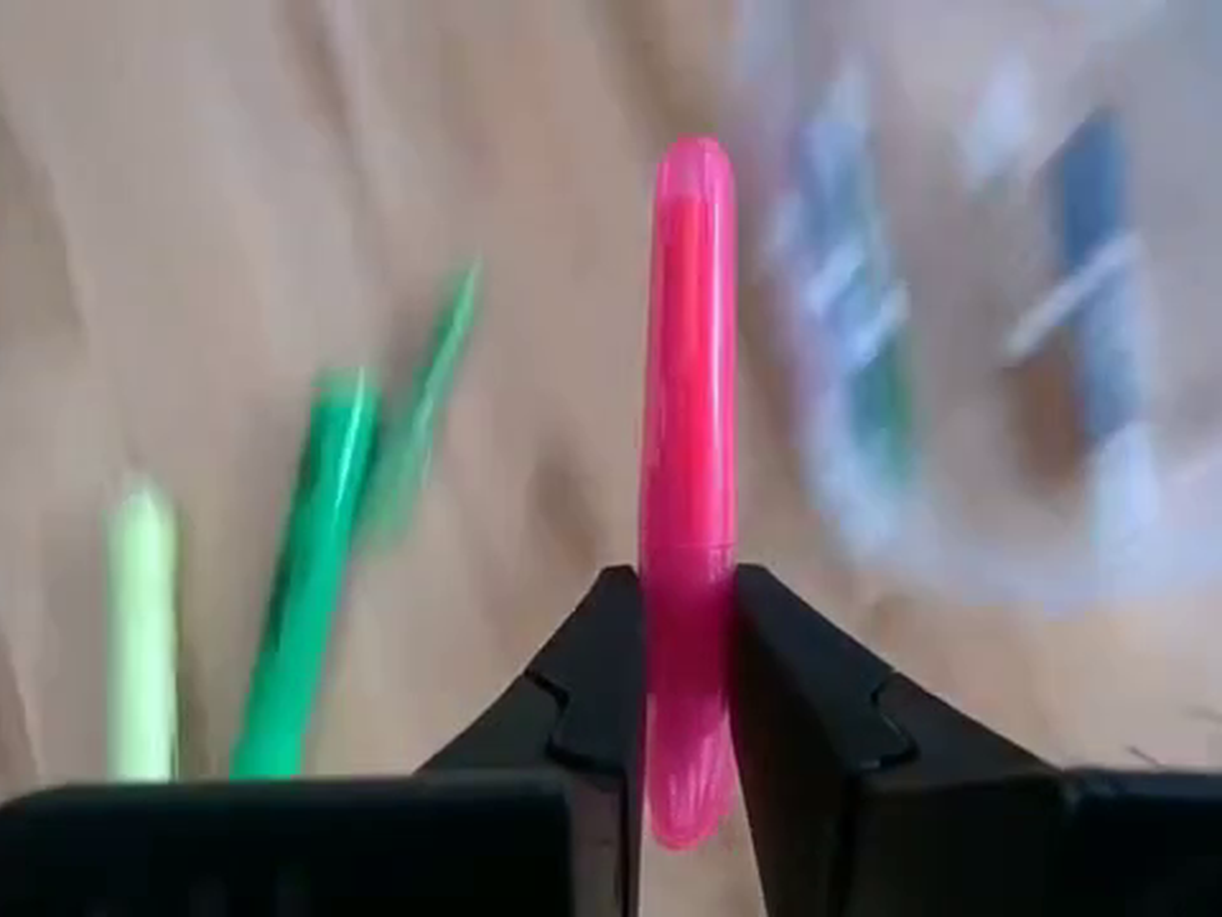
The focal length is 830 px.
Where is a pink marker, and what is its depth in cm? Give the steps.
Location: (688, 449)
Opposite edges: (642, 492), (734, 492)
Size in pixels = 734 - 642 = 92 px
Physical size: about 1.2 cm
Distance from the camera = focal length * physical size / size in pixels = 830 * 1.2 / 92 = 10.8 cm
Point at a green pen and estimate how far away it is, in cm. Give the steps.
Location: (271, 752)
Opposite edges: (278, 570), (340, 584)
Size in pixels = sqrt((340 - 278)^2 + (584 - 570)^2) = 64 px
Physical size: about 1.6 cm
Distance from the camera = focal length * physical size / size in pixels = 830 * 1.6 / 64 = 20.8 cm
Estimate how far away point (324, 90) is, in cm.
25.9
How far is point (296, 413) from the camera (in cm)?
23.9
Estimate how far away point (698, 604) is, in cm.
10.5
